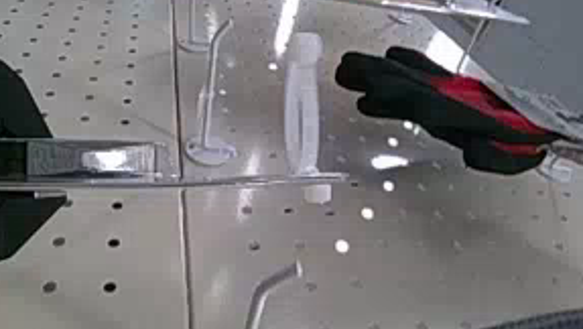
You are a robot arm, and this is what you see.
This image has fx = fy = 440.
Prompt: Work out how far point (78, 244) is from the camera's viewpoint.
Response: 0.229m.

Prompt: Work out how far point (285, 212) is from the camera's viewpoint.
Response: 0.296m.

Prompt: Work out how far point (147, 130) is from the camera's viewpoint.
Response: 0.319m.

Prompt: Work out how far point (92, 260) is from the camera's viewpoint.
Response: 0.224m.

